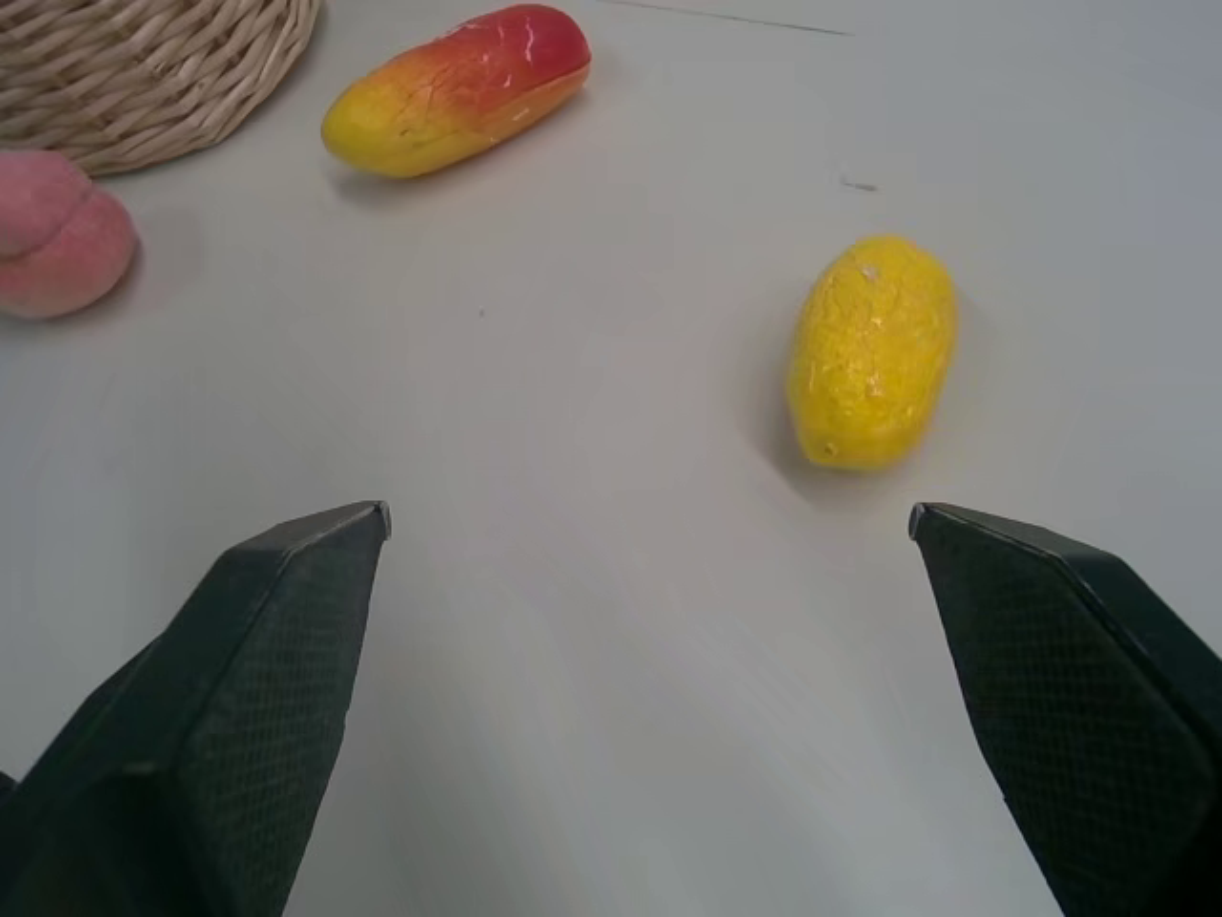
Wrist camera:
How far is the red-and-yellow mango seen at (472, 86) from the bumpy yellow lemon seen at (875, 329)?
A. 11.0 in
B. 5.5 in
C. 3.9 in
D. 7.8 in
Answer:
D
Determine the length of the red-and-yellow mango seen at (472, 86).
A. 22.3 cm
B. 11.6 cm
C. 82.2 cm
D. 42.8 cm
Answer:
B
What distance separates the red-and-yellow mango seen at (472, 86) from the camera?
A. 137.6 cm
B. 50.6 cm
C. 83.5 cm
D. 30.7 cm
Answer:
D
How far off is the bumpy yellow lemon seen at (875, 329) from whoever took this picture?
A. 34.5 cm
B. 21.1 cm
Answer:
B
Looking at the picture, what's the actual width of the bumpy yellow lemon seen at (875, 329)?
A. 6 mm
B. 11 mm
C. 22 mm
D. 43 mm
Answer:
D
